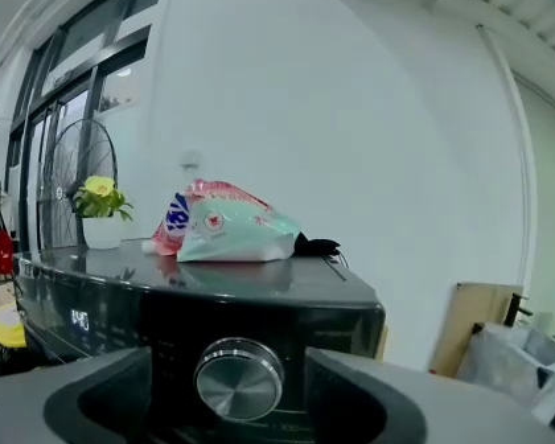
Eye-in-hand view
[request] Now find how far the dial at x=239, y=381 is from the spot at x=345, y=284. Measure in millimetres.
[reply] About 126 millimetres
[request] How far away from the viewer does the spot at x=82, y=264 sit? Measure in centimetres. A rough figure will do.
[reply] About 17 centimetres
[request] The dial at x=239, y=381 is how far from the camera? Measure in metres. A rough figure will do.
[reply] About 0.11 metres
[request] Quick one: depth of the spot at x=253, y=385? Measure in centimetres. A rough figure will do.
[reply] About 11 centimetres
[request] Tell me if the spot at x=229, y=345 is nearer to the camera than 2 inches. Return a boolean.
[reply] False
